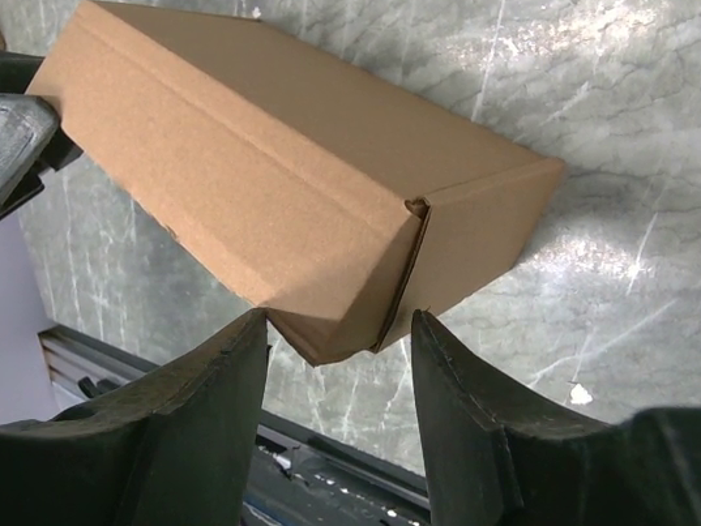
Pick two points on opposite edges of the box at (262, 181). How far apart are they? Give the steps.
Real size ~ 19.8 cm
Opposite edges: (37, 76), (483, 284)
Apparent size = sqrt((483 - 37)**2 + (284 - 76)**2) = 492 px
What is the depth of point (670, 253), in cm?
17.4
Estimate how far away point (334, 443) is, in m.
0.330
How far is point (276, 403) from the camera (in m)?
0.361
